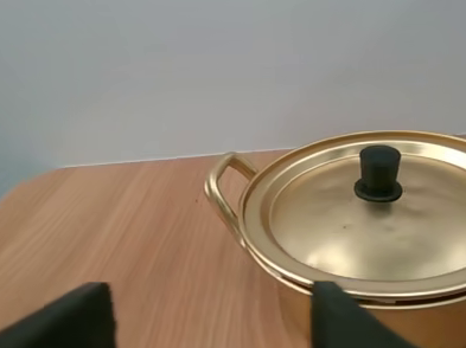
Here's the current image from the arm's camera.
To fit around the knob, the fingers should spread 20mm.
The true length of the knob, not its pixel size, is 31mm.
